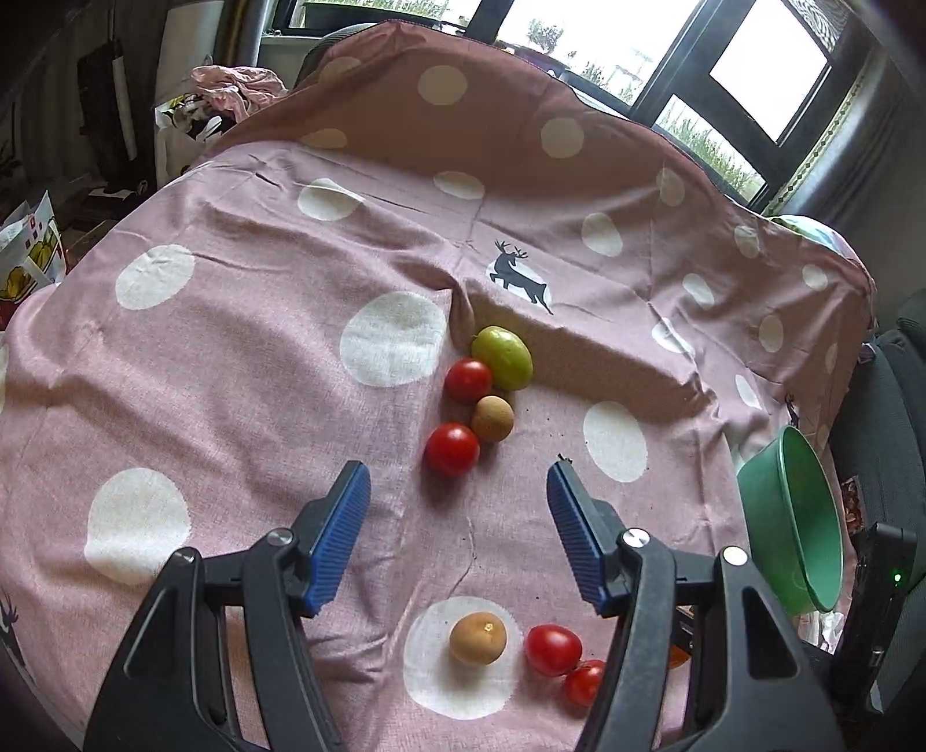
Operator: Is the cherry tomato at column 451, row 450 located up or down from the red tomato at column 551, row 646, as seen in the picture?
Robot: up
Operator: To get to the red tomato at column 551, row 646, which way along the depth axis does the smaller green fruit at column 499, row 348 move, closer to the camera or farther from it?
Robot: closer
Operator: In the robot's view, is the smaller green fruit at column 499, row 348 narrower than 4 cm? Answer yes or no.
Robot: Yes
